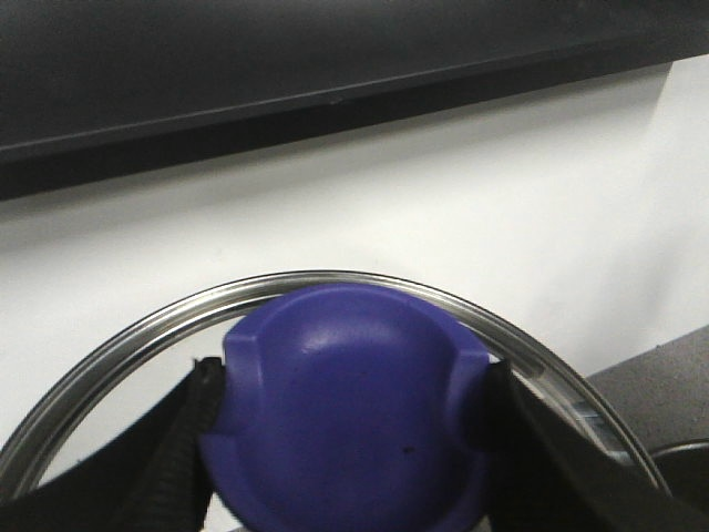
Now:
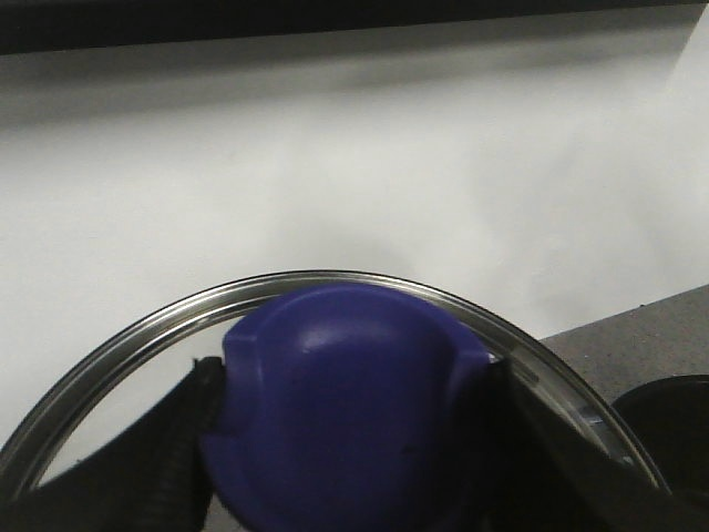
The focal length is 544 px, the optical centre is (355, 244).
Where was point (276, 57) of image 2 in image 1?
[252, 158]
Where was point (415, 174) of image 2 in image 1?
[402, 246]
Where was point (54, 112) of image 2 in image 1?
[47, 235]
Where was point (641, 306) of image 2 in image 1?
[657, 346]
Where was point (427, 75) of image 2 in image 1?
[401, 155]
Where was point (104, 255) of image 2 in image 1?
hidden
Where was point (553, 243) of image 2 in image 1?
[553, 295]
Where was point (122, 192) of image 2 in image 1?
[116, 299]
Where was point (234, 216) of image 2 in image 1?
hidden
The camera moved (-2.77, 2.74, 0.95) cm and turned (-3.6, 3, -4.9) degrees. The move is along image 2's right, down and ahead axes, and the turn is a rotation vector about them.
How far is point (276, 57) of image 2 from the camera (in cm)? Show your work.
Same point in image 1: (252, 158)
Lens distortion: small
Corrected for the turn = (252, 158) rotated by (3.6, -3, 4.9) degrees = (230, 111)
Parallax in y = 111 - 57 = 54 px
Pixels from centre = 111 - 244 = -133 px
Depth = (focal length * move down - pixels from centre * move ahead) / parallax = (544 * 2.74 - (-133) * 0.95) / 54 = (1490.56 - (-126.35)) / 54 = 1616.91 / 54 = 29.9 cm
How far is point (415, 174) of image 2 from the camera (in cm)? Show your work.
Same point in image 1: (402, 246)
Lens distortion: small
Corrected for the turn = (402, 246) rotated by (3.6, -3, 4.9) degrees = (375, 215)
Parallax in y = 215 - 174 = 41 px
Pixels from centre = 215 - 244 = -29 px
Depth = (focal length * move down - pixels from centre * move ahead) / parallax = (544 * 2.74 - (-29) * 0.95) / 41 = (1490.56 - (-27.55)) / 41 = 1518.11 / 41 = 37.0 cm
